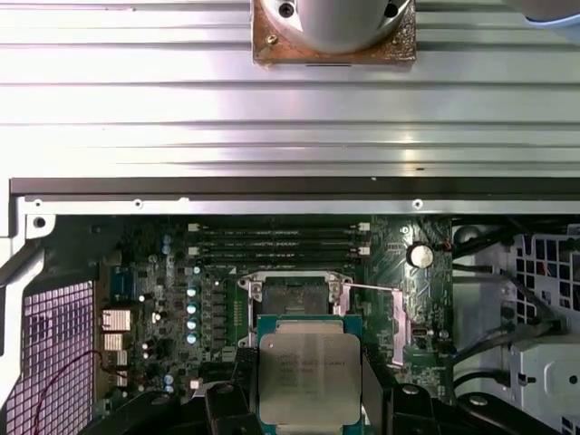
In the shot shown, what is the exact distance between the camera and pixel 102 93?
35.1 centimetres

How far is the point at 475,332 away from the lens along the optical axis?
33.8 centimetres

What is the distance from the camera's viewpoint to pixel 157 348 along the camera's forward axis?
31.7 cm

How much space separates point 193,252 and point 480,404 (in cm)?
24.7

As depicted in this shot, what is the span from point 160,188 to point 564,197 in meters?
0.20

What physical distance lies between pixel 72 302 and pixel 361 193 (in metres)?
0.22

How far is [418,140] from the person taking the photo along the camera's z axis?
0.35m

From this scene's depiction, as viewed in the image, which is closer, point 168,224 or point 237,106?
point 168,224

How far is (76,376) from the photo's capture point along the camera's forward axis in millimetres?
263

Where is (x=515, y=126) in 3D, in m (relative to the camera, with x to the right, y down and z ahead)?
(0.226, -0.094, 0.354)

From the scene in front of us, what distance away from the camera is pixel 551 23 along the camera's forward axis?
351mm

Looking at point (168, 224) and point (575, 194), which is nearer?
point (575, 194)

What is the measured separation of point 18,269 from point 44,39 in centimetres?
28.0

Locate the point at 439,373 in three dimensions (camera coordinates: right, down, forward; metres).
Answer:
(0.138, 0.138, 0.323)

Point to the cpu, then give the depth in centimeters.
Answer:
(304, 375), 15.1 centimeters

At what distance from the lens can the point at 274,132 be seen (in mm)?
352

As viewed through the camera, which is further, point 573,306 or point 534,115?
point 534,115

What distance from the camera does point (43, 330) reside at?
227 mm
